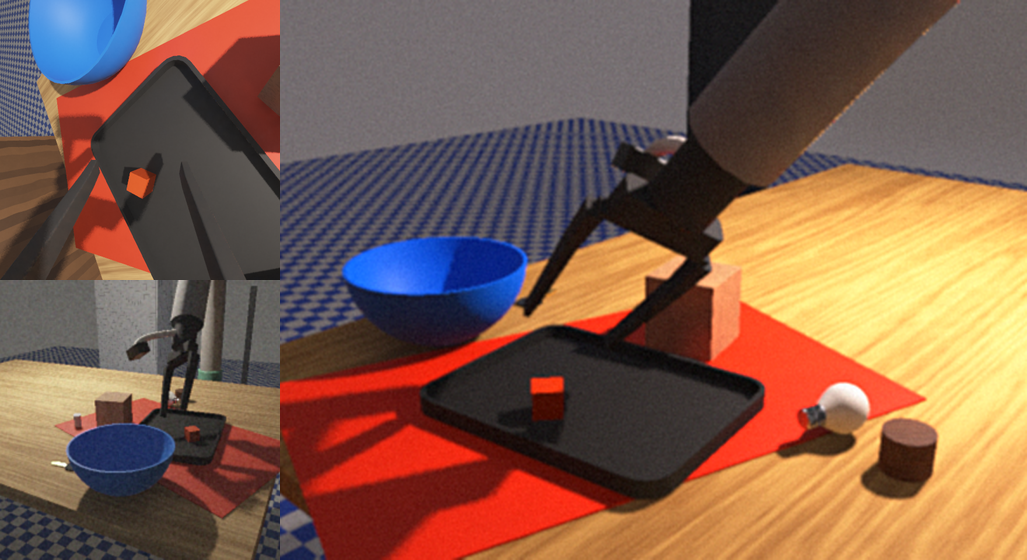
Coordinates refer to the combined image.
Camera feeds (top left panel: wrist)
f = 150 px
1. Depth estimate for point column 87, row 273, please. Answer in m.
0.507
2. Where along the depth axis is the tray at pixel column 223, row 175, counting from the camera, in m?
0.146
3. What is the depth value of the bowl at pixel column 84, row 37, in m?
0.240
